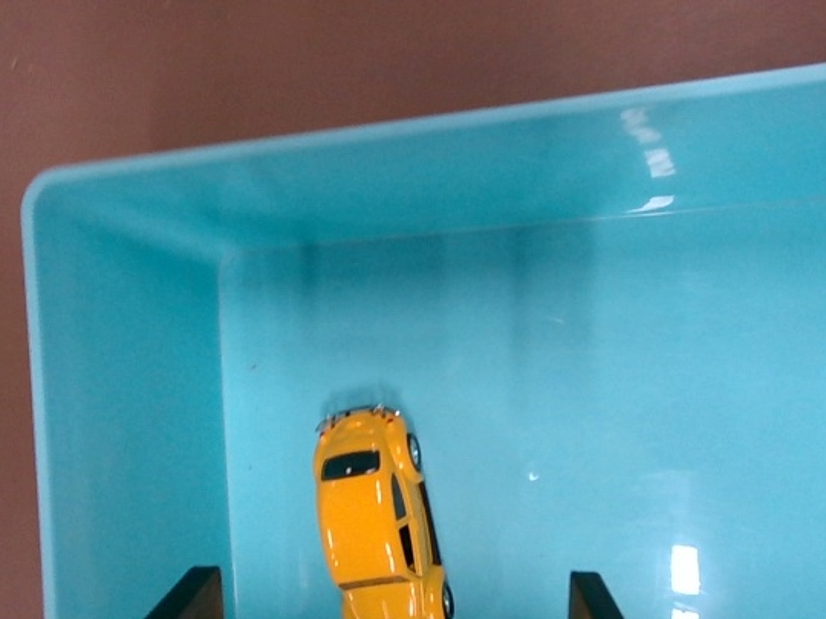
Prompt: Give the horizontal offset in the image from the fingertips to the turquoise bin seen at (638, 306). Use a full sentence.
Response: The side-to-side move that centers the gripper on the turquoise bin seen at (638, 306) is 3.7 in right.

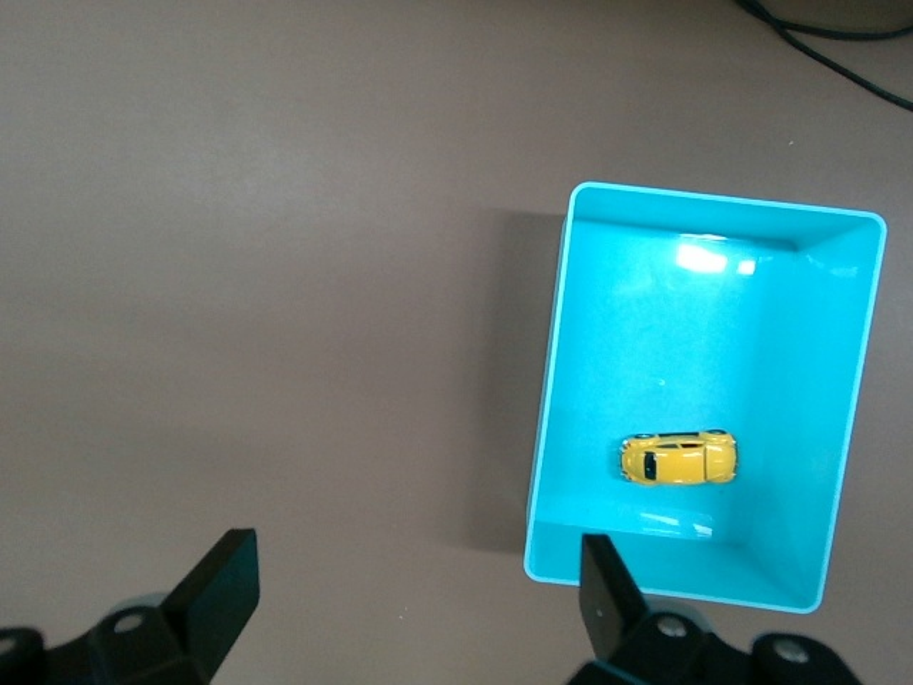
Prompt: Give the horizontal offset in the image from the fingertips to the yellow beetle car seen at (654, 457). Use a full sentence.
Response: The side-to-side move that centers the gripper on the yellow beetle car seen at (654, 457) is 7.4 in right.

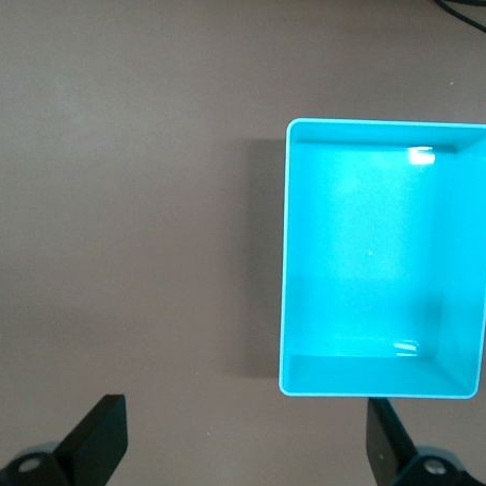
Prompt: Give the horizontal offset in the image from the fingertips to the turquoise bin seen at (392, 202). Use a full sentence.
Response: The side-to-side move that centers the gripper on the turquoise bin seen at (392, 202) is 6.6 in right.

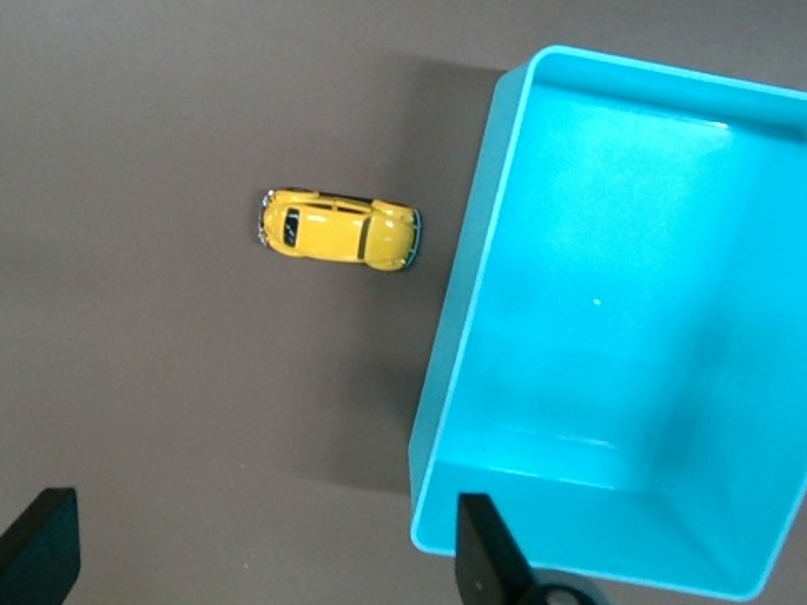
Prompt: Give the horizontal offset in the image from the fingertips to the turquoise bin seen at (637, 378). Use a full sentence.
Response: The side-to-side move that centers the gripper on the turquoise bin seen at (637, 378) is 10.1 in right.

